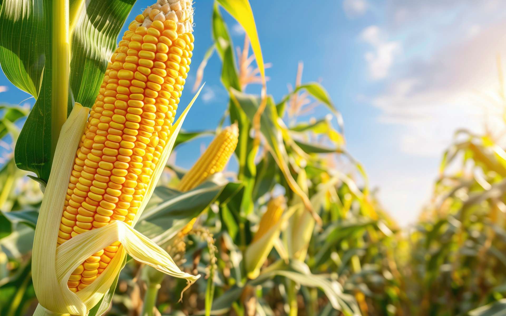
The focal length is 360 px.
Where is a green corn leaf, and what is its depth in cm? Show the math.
Position in the image: (190, 136)
Edge pixels: (175, 140), (213, 130)
Size in the image = sqrt((213 - 175)^2 + (140 - 130)^2) = 39 px
True size ≈ 7.7 cm
Depth = focal length * true size / size in the image = 360 * 7.7 / 39 = 71.1 cm
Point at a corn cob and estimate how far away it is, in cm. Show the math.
Position in the image: (210, 163)
Edge pixels: (179, 234), (235, 124)
Size in the image = sqrt((235 - 179)^2 + (234 - 124)^2) = 123 px
True size ≈ 17.7 cm
Depth = focal length * true size / size in the image = 360 * 17.7 / 123 = 51.8 cm
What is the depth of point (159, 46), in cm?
31.5
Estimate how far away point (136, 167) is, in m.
0.321
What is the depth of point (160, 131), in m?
0.332
